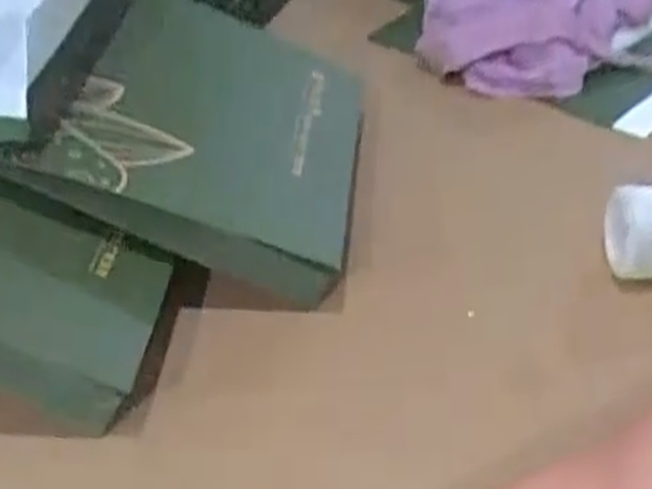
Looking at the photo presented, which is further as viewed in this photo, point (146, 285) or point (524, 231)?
point (524, 231)

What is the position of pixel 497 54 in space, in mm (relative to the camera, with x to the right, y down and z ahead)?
(155, -173, 832)

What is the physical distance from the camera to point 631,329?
602 millimetres

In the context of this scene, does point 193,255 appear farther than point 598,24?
No

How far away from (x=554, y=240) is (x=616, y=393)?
0.675ft

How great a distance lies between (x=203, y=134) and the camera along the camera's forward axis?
1.141 meters

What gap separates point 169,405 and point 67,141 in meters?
0.186

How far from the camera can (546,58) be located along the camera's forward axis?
0.818m

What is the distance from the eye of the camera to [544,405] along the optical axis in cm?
58.7

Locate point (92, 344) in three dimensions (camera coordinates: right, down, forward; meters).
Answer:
(-0.143, 0.061, 0.570)

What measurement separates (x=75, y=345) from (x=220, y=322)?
11.3 cm

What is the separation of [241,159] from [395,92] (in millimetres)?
417

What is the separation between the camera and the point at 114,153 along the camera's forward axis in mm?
632

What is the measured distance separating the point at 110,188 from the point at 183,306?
101 millimetres

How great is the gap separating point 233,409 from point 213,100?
534 millimetres

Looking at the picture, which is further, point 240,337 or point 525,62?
point 525,62

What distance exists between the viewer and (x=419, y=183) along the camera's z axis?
834 mm

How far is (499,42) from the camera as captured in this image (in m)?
0.833

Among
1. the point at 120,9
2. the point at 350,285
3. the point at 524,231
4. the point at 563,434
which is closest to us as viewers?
the point at 563,434

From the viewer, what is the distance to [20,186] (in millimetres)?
606

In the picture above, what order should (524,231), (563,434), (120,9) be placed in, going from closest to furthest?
(563,434), (524,231), (120,9)

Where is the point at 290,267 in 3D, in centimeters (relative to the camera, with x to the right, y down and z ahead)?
(-2.5, 1.6, 63.7)

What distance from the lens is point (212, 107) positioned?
3.522 ft
